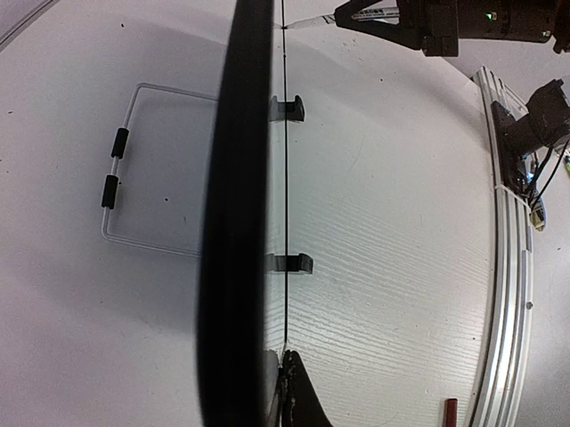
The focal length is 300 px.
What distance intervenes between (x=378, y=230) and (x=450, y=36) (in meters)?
0.194

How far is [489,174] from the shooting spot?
0.393 m

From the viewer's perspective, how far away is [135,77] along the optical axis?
10.85 inches

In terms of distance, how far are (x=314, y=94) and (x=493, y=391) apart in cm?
42.4

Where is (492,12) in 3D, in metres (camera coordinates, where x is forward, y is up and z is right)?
(0.172, 0.165, 0.181)

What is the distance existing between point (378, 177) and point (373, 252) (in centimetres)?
8.5

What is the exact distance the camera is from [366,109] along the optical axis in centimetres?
35.0

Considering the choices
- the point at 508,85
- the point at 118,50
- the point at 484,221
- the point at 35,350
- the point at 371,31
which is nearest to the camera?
the point at 35,350

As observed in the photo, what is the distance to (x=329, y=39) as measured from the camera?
38.4cm

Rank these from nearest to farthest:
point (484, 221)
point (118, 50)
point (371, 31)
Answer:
point (371, 31), point (118, 50), point (484, 221)

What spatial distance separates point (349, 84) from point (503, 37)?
20.3 cm

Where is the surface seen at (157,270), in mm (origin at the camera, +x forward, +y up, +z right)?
(222, -49, -94)

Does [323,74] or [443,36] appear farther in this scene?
[323,74]

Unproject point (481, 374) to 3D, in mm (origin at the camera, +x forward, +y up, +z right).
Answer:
(270, -200, 246)

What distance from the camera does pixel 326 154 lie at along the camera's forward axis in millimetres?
306

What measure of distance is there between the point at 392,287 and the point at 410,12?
254mm

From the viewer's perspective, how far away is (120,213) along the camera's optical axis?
22.9 cm

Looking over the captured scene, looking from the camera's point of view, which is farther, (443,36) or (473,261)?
(473,261)

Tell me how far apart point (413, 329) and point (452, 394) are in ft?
0.336

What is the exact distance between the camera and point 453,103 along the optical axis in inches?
16.80

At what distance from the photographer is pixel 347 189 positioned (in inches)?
11.75

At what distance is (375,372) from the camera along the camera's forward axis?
0.788 feet
